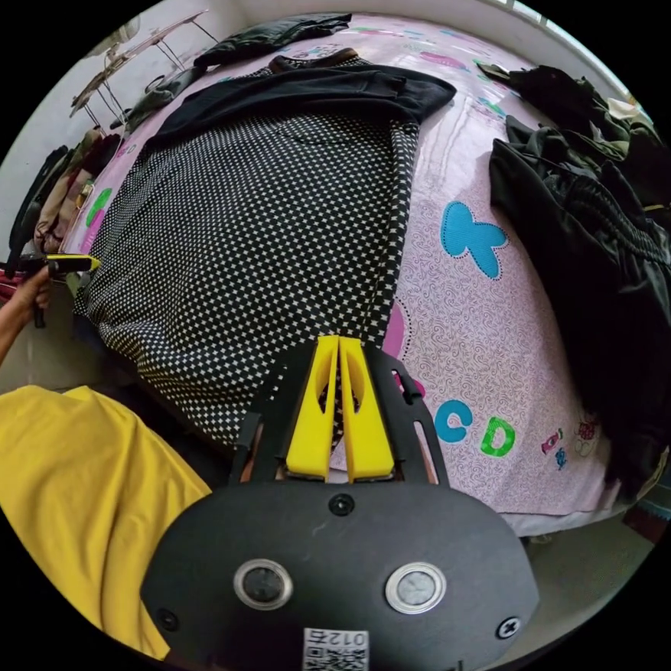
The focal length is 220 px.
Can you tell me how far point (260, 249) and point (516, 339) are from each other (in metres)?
0.322

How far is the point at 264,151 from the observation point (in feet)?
0.809

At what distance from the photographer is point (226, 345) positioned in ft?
0.734

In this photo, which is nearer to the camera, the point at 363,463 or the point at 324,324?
the point at 363,463

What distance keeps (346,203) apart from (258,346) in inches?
7.38

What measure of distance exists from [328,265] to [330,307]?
0.044 m

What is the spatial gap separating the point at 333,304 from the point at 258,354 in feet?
0.311

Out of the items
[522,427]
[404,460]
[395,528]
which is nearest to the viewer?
[395,528]

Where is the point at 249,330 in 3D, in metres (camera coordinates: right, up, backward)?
(-0.092, 0.005, -0.223)

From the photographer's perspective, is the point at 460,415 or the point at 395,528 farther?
the point at 460,415

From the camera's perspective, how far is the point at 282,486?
0.048 meters

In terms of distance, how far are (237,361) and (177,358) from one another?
0.279 feet

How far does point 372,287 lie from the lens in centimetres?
21.0

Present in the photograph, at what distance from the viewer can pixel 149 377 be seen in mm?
235

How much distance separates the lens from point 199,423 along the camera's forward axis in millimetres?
225

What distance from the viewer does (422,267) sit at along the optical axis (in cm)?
23.0

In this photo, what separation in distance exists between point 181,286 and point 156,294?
0.068m

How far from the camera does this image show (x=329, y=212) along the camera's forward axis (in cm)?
22.3

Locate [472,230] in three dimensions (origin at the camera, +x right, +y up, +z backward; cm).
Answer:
(17.5, 13.5, -22.7)

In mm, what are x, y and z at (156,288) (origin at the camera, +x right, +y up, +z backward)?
(-266, 71, -254)

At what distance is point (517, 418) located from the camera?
0.644ft

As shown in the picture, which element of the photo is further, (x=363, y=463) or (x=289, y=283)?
(x=289, y=283)

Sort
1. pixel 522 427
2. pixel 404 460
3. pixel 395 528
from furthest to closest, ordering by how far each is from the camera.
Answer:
pixel 522 427 > pixel 404 460 > pixel 395 528
